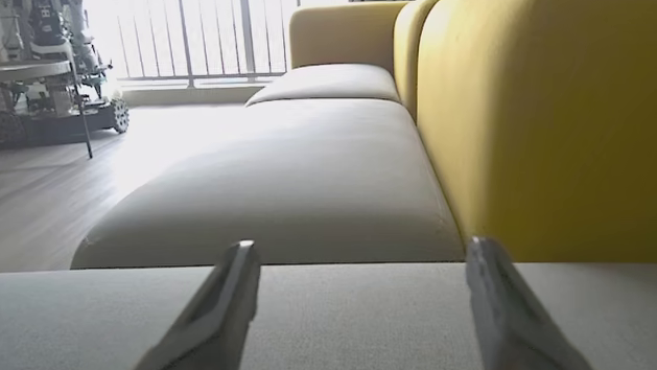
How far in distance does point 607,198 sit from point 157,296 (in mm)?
490

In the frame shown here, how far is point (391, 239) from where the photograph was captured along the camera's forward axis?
70.9cm

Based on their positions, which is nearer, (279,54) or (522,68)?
(522,68)

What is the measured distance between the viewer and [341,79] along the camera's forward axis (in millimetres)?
1998

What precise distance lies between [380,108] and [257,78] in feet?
8.199

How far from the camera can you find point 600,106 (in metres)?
0.552

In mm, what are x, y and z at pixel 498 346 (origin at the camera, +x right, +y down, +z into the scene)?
(28, 26, 83)

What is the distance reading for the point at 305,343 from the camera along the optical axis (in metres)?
0.394

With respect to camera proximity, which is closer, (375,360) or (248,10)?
(375,360)

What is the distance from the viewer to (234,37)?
3.730 m

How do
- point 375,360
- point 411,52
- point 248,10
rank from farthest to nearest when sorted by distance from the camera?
point 248,10, point 411,52, point 375,360

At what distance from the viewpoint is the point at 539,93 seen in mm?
572

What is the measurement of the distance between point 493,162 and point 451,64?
321 millimetres

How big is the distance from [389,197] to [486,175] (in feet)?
0.552

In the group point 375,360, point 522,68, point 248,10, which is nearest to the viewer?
point 375,360

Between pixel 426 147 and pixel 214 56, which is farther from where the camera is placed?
pixel 214 56

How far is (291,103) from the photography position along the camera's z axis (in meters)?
1.533

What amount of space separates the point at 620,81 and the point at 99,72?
9.503ft

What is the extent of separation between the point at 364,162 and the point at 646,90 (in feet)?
1.571

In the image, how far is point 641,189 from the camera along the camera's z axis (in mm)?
568

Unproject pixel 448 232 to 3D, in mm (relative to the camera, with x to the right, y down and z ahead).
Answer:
(169, 67, 720)

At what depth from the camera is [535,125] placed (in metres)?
0.583

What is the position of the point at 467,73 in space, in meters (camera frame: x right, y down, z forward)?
(0.205, -0.162, 0.749)
